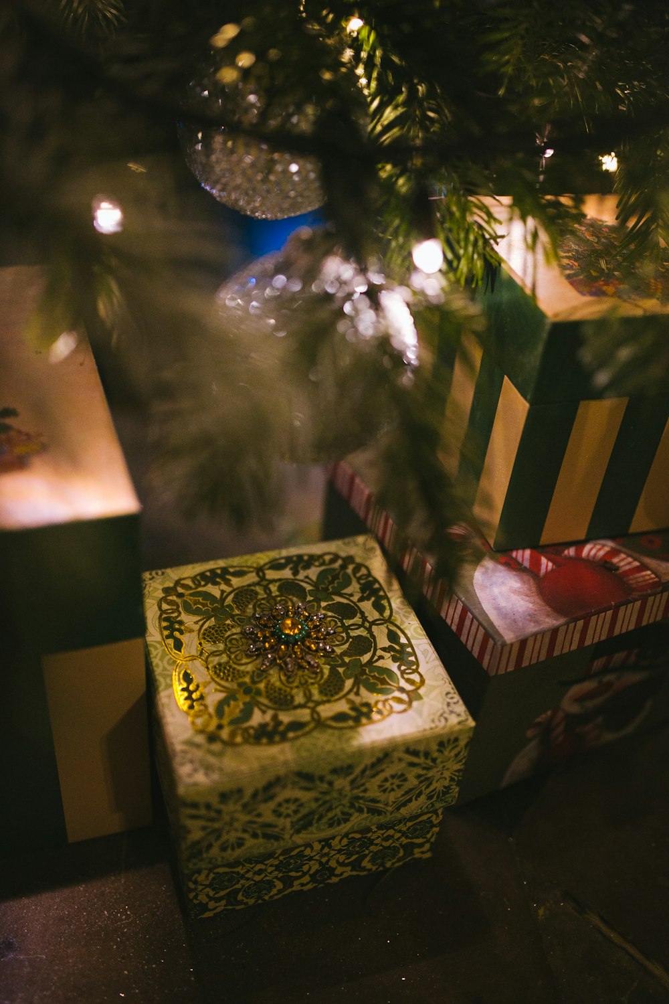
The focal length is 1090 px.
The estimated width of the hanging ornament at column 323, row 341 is 0.077 m.
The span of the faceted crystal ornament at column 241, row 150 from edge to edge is 0.079 m.
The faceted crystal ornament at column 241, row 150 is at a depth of 0.462 m.
